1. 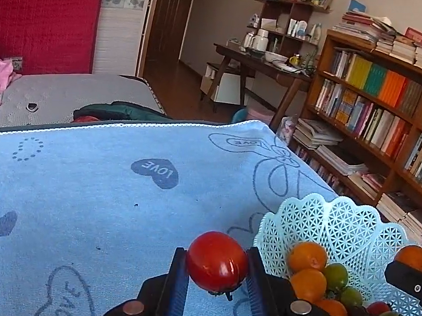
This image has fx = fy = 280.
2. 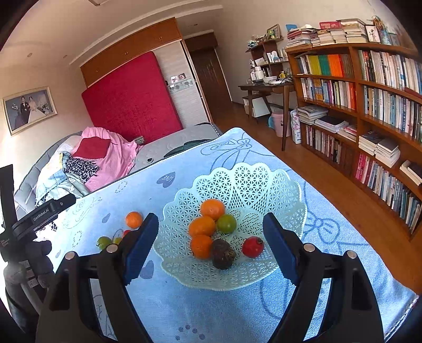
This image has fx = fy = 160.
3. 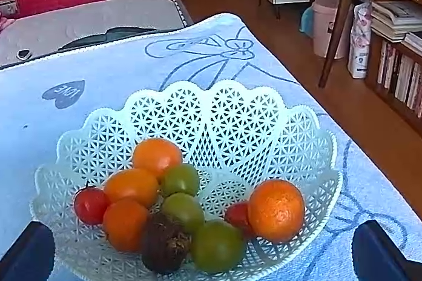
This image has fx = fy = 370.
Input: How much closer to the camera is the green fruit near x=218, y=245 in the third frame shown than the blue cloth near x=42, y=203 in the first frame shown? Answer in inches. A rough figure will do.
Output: 2
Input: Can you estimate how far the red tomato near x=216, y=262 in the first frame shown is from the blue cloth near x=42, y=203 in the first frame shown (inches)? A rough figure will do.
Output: 10
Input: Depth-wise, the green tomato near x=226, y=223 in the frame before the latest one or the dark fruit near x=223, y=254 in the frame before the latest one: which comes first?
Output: dark fruit
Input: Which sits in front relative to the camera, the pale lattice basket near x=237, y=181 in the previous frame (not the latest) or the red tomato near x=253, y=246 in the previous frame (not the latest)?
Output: red tomato
